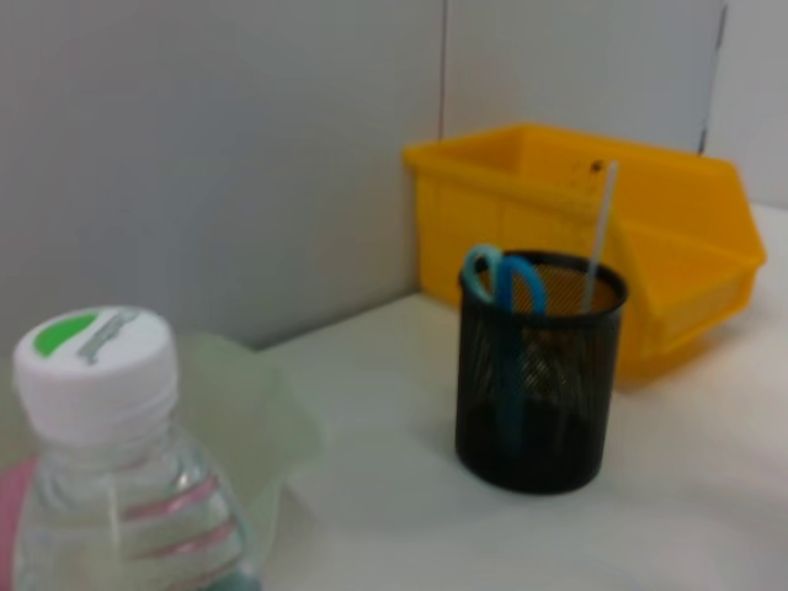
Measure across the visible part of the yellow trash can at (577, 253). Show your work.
Real span ≈ 24.3 cm
Edge pixels: (414, 225), (753, 285)
Span in the image = sqrt((753 - 414)^2 + (285 - 225)^2) = 344 px
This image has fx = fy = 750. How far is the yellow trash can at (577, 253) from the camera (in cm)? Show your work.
Distance = focal length * real span / span in the image = 750 * 24.3 / 344 = 53.0 cm
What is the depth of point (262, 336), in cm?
52.2
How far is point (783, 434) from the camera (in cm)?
44.4
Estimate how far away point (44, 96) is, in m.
0.386
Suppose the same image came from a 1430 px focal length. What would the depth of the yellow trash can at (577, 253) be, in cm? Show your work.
Distance = focal length * real span / span in the image = 1430 * 24.3 / 344 = 101.0 cm
